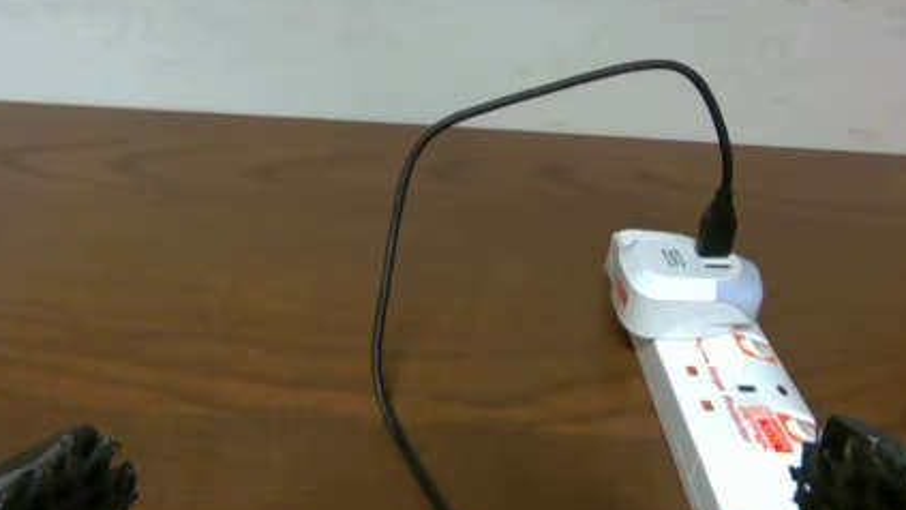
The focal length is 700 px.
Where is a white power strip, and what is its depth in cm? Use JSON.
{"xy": [737, 421], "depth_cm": 29.8}
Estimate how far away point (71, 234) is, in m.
0.431
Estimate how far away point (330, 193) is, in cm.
49.4
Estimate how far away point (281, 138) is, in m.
0.567
